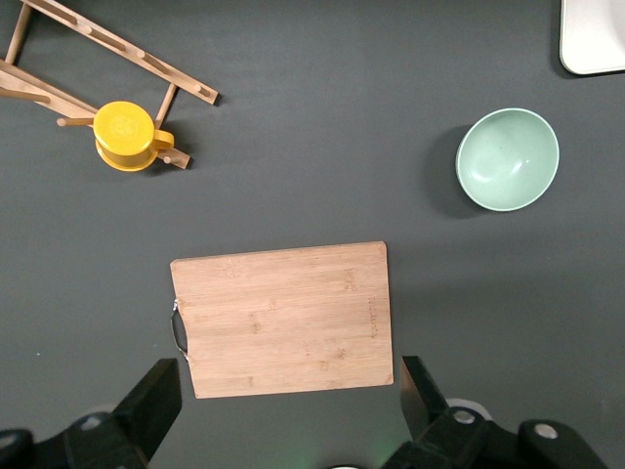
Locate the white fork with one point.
This image doesn't seem to have a white fork in it.
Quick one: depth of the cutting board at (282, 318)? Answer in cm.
59.6cm or so.
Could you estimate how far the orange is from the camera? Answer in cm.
The camera can't see the orange from here.
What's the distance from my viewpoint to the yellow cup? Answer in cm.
The yellow cup sits about 45.2cm away.
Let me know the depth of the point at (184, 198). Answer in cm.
Maybe 57.2cm.
